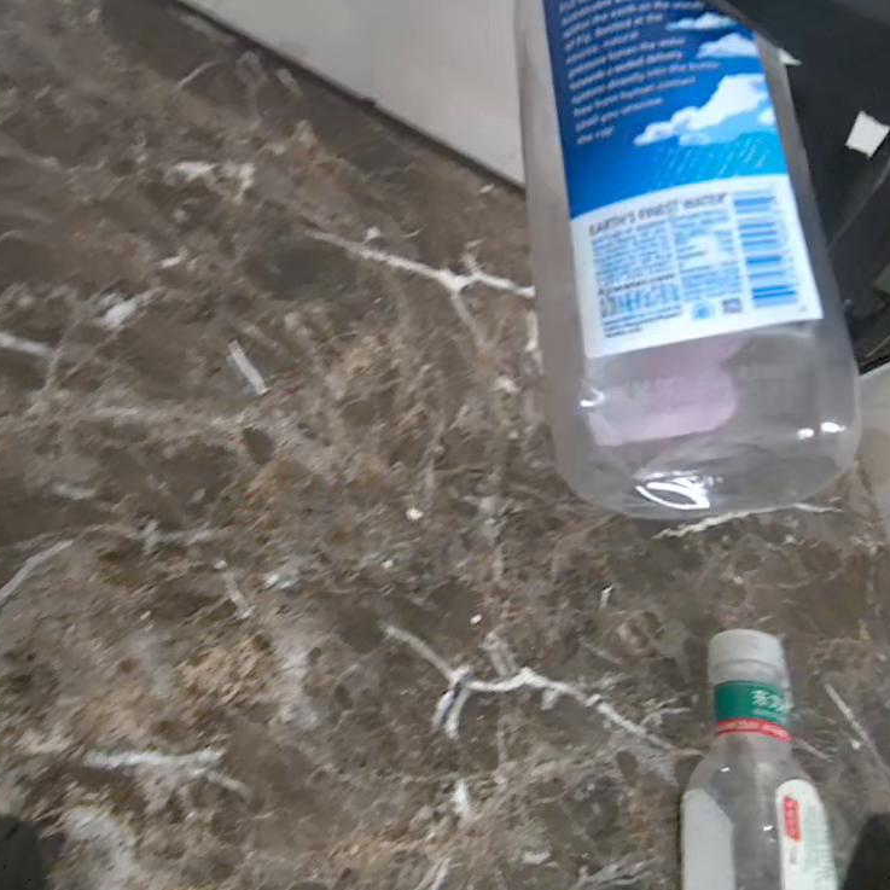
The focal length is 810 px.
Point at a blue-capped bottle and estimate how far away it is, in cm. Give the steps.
Position in the image: (693, 337)
Opposite edges: (526, 185), (799, 149)
Size in the image = √((799 − 526)² + (185 − 149)²) = 275 px
True size ≈ 5.2 cm
Depth = focal length × true size ÷ size in the image = 810 × 5.2 ÷ 275 = 15.3 cm
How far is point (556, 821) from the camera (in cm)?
38.0
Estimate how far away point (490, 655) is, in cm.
39.4
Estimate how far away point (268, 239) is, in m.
0.408
